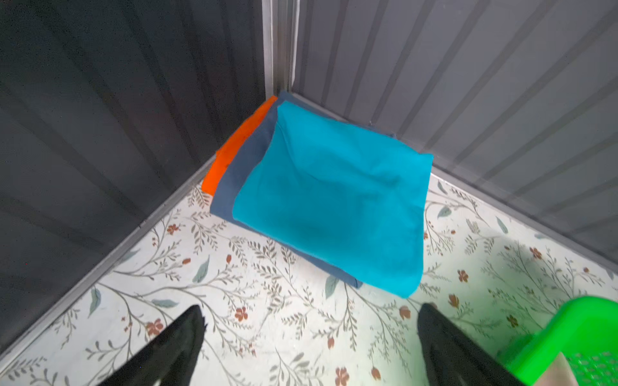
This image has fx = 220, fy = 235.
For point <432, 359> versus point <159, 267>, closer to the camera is point <432, 359>.
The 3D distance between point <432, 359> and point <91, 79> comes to 12.4 inches.
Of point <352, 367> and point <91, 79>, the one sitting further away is point <352, 367>.
